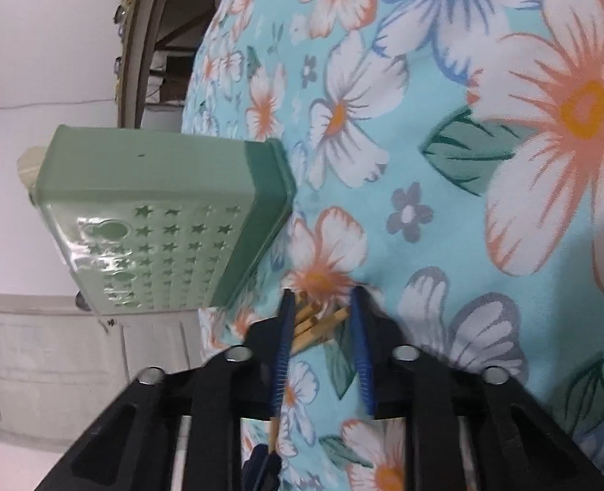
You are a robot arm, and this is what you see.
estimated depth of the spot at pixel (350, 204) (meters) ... 0.11
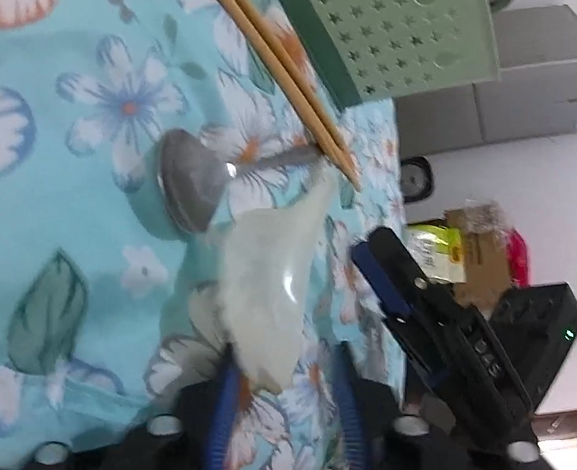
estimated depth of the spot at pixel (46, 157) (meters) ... 0.08
